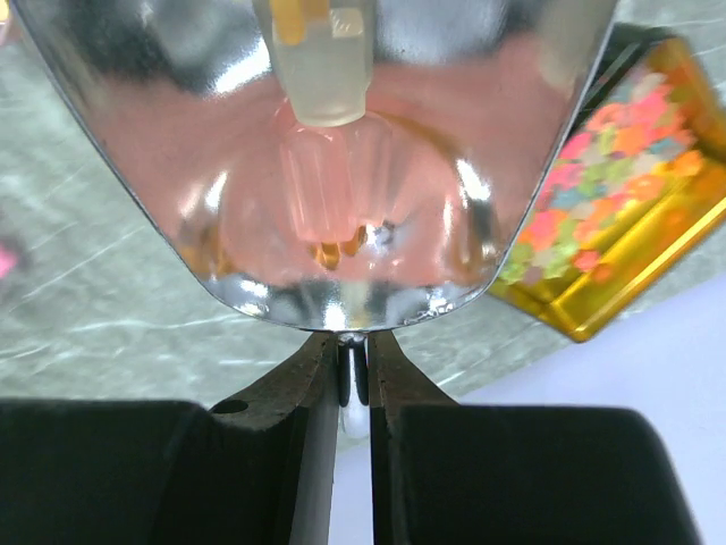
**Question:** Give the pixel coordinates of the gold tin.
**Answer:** (618, 217)

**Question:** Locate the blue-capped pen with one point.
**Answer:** blue-capped pen not found

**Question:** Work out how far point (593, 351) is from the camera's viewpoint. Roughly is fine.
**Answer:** 49 cm

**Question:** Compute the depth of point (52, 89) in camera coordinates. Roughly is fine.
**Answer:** 21 cm

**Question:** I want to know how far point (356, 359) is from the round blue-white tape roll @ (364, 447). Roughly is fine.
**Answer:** not found

